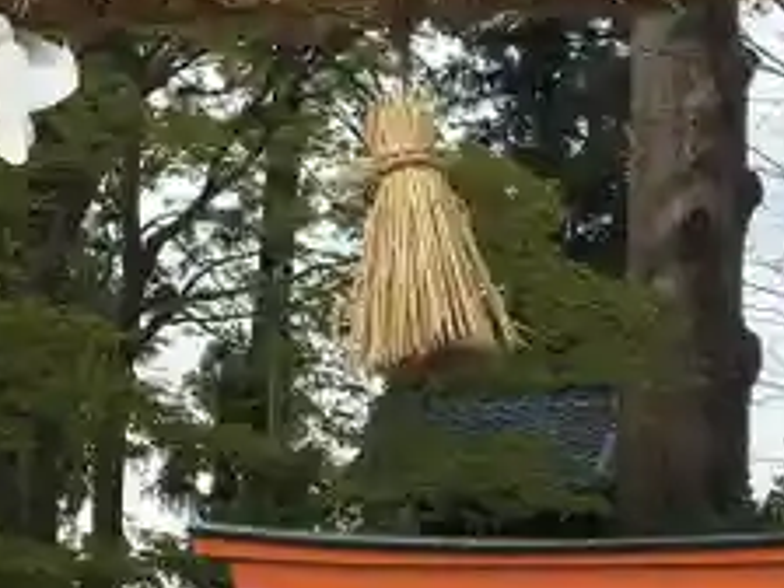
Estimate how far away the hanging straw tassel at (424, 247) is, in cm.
226.9
